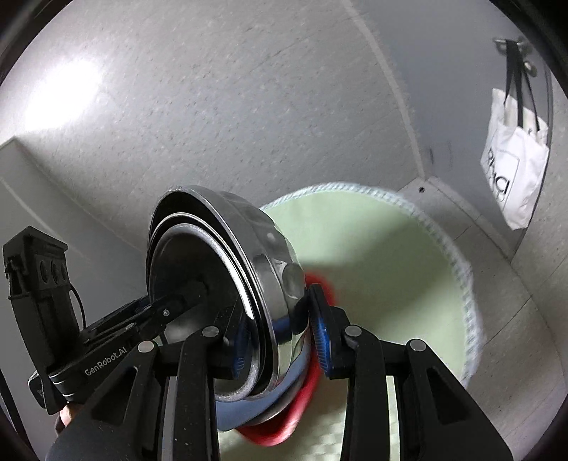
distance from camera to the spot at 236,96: 84 centimeters
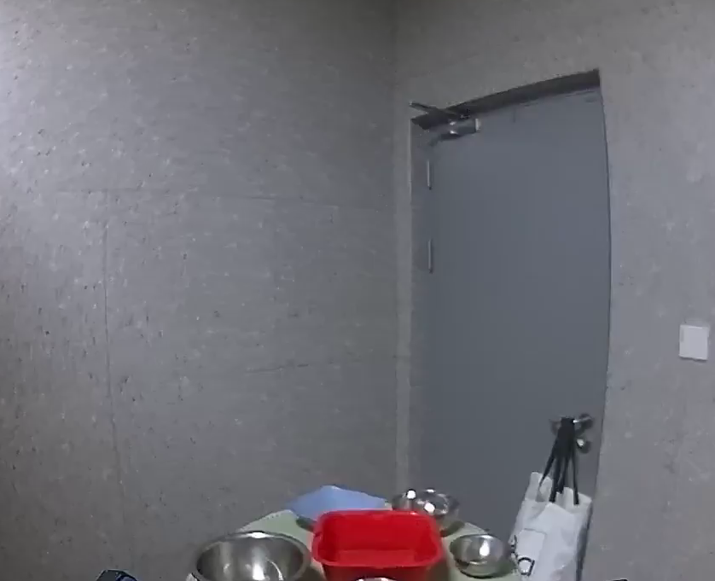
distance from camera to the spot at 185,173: 179 centimeters
